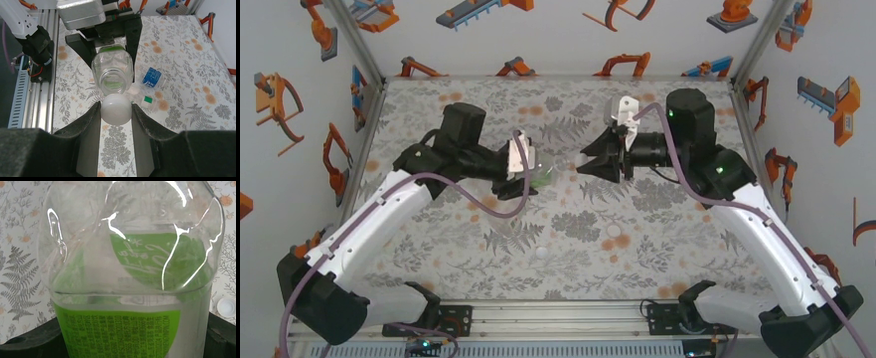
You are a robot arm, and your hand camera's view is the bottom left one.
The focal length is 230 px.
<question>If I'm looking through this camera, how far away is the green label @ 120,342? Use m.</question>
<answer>0.067 meters</answer>
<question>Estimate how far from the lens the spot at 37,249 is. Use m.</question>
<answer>0.473 meters</answer>
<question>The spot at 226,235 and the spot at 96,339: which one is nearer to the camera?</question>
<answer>the spot at 96,339</answer>
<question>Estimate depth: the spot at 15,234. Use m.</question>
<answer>0.507 meters</answer>
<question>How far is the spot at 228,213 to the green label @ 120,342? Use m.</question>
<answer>0.369 meters</answer>
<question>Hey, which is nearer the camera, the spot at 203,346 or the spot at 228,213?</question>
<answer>the spot at 203,346</answer>
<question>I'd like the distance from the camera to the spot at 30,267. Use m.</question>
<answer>0.476 meters</answer>
